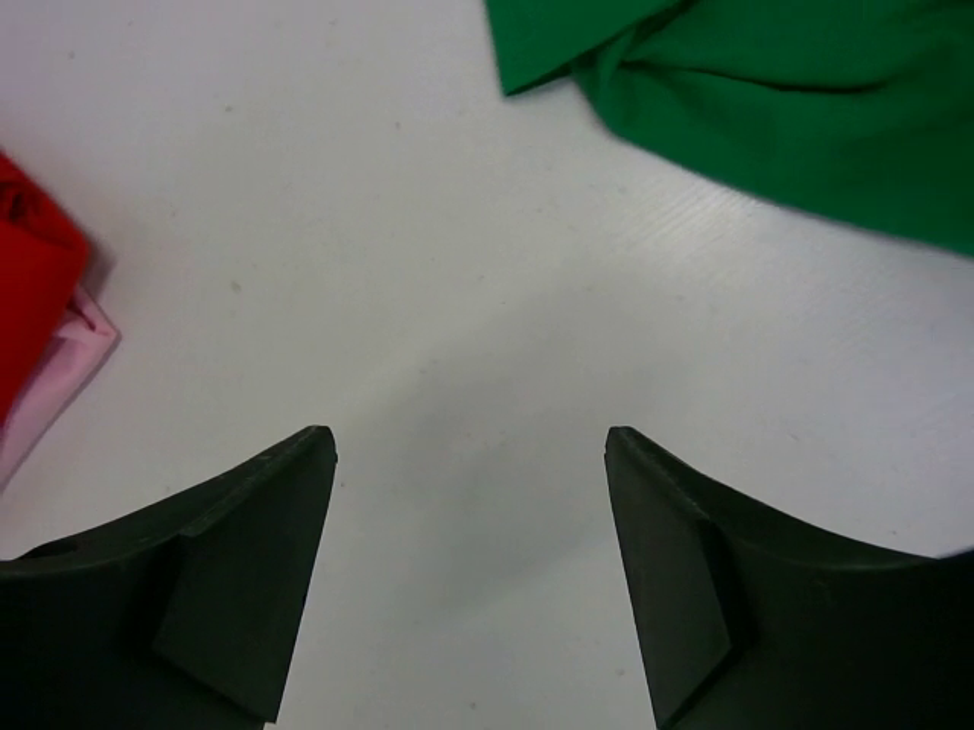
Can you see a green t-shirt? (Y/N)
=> Y
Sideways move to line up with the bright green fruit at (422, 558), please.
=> This image doesn't seem to have a bright green fruit in it.
